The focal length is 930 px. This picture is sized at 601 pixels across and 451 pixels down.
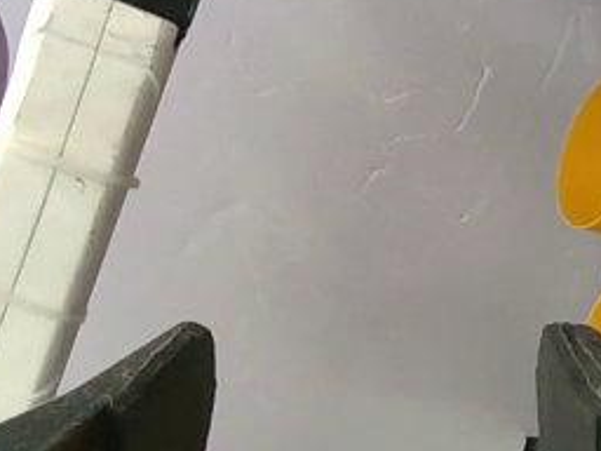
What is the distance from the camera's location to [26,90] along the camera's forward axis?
370 mm

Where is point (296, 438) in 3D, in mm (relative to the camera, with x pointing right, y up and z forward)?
(-1, -170, 745)

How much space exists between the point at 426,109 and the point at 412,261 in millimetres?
122

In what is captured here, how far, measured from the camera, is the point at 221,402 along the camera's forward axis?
0.730 meters

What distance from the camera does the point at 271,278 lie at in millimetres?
723

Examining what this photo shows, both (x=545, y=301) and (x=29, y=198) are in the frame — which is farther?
(x=545, y=301)

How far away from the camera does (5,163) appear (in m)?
0.370

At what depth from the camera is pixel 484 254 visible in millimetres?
751

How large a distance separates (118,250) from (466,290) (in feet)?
0.903

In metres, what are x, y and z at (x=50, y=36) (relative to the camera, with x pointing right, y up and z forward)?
(-0.094, 0.072, 0.369)

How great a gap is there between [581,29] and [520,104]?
8.1cm

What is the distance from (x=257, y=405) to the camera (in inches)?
28.94

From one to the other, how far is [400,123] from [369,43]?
6.6 cm

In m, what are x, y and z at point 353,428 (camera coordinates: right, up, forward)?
(0.044, -0.165, 0.752)

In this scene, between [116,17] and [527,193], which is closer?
[116,17]

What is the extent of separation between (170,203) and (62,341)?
1.069 ft

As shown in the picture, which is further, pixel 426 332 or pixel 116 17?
pixel 426 332

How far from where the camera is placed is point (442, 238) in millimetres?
743

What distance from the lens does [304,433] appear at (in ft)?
2.445

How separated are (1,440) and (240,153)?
613 mm

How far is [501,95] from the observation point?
2.414 feet
